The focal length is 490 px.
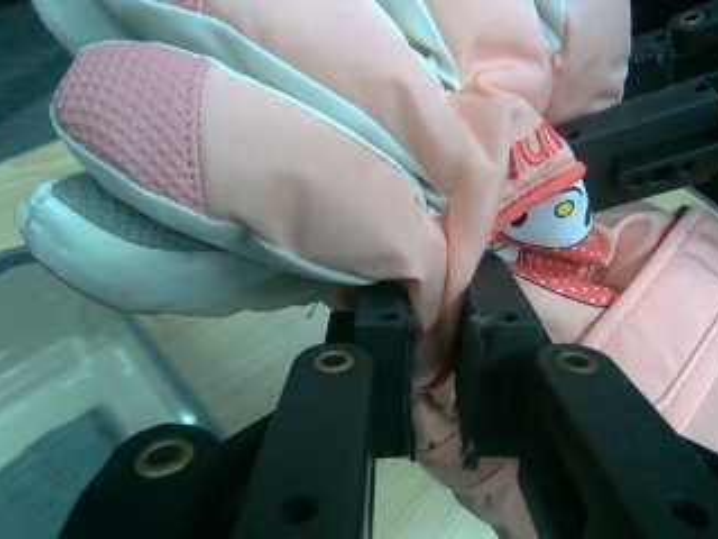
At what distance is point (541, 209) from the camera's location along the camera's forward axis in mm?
96

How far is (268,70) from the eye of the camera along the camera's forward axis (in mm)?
75

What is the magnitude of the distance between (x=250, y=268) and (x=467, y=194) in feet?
0.132

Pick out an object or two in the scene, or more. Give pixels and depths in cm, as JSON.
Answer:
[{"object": "glove", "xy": [355, 169], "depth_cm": 7.8}]

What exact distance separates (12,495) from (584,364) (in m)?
0.313

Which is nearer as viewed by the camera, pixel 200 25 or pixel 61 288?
pixel 200 25

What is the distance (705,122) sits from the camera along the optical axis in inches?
3.94

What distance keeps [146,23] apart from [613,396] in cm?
8.4

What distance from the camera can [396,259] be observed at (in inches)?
3.27

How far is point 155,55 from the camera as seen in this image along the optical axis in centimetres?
7.1

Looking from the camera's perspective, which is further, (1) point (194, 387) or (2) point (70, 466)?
(1) point (194, 387)

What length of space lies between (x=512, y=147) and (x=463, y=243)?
0.021 m

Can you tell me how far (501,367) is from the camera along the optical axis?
7.4 cm

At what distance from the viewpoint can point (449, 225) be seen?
8.9 cm

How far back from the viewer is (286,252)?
80mm

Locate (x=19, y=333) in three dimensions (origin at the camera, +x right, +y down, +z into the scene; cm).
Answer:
(-20.0, 3.8, 29.4)

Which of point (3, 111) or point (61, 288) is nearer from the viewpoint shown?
point (61, 288)

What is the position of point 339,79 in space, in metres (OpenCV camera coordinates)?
(-0.003, -0.030, 0.078)
